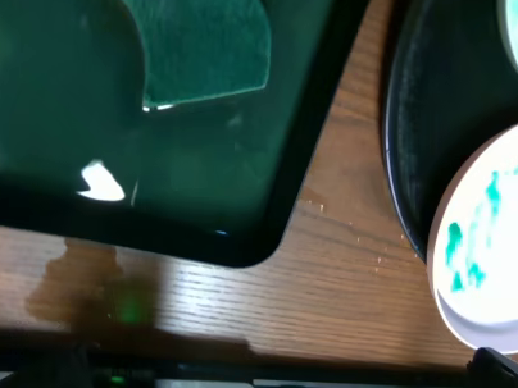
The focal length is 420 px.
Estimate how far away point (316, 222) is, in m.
0.296
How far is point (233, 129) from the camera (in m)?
0.252
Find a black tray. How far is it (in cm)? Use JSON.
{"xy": [459, 95], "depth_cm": 27.5}
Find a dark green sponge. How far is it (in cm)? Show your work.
Pixel: (203, 27)
Edges: (143, 48), (268, 28)
Size in pixels = sqrt((268 - 143)**2 + (48 - 28)**2) = 127 px
Physical size ~ 6.3 cm
Depth = focal length * physical size / size in pixels = 420 * 6.3 / 127 = 20.8 cm
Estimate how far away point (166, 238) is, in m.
0.254
